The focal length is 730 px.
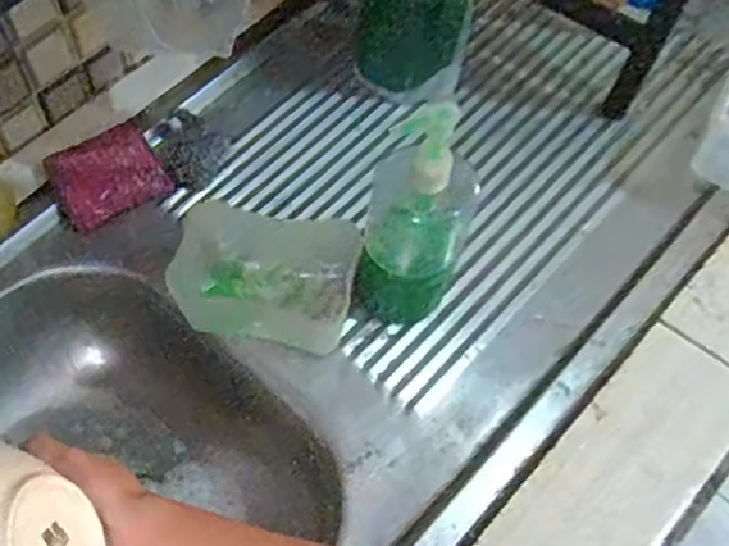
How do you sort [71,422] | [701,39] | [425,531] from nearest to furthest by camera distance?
1. [425,531]
2. [71,422]
3. [701,39]

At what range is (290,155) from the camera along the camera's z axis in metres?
0.723

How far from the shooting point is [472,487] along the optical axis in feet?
1.737

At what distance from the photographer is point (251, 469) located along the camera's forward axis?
0.626 meters

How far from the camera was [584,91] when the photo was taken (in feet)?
2.385

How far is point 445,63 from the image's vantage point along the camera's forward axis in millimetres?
677

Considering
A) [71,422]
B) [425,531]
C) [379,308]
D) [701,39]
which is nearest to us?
[425,531]

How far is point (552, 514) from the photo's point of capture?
0.524m

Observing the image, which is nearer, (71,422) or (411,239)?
(411,239)

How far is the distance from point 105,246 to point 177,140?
120mm

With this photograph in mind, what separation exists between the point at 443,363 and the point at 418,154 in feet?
0.607

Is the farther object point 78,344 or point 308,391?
point 78,344

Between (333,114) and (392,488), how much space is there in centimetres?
35.8

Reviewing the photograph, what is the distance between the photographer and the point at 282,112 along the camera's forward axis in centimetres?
70.8

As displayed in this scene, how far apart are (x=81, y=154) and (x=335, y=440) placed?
1.093 ft

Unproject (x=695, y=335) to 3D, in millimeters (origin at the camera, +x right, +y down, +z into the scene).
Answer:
(242, 49, 601)

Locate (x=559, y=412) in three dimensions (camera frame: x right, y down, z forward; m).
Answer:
(0.137, 0.103, 0.559)

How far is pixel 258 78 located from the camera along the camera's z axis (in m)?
0.705

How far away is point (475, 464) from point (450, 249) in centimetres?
15.8

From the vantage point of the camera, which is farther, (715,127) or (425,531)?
(715,127)

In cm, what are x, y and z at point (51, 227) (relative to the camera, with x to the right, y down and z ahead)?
(-28.0, -4.1, 61.9)

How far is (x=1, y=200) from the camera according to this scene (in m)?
0.592

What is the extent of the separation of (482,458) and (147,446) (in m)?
0.315
